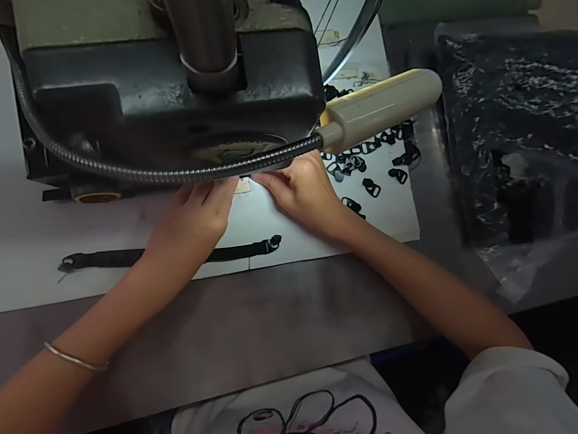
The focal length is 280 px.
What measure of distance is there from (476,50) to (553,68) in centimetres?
9.7

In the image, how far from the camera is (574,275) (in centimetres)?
39.4

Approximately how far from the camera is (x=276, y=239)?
33.1cm

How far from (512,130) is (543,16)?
0.708 ft

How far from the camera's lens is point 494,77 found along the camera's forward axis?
0.349m

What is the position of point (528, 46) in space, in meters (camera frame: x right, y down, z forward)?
(0.293, -0.208, 0.344)

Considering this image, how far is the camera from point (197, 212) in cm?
26.9

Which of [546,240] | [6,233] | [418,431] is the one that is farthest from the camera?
[546,240]

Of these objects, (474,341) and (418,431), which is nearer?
(418,431)

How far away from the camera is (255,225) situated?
1.086 feet

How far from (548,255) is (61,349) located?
1.755ft

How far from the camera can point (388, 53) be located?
0.371 m

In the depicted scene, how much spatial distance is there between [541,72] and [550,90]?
26mm

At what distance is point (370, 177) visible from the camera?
353 millimetres

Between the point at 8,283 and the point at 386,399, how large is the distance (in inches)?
16.43

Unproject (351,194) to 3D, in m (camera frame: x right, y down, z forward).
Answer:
(0.078, -0.028, 0.351)

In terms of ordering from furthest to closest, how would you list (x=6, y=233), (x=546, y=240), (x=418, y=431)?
(x=546, y=240), (x=6, y=233), (x=418, y=431)

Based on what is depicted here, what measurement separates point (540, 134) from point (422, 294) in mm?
264

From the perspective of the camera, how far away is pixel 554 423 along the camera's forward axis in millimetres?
228

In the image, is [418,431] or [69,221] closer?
[418,431]

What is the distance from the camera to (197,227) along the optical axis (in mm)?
267

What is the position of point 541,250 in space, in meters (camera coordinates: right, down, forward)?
(0.311, 0.041, 0.346)

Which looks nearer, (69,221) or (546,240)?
(69,221)
